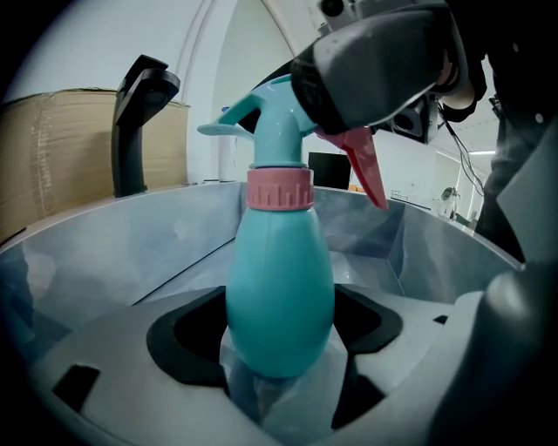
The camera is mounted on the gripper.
- the pink collar grip opening: 2.3 cm
- length estimate for the pink collar: 3.7 cm
- camera depth of the teal spray bottle: 6.7 cm
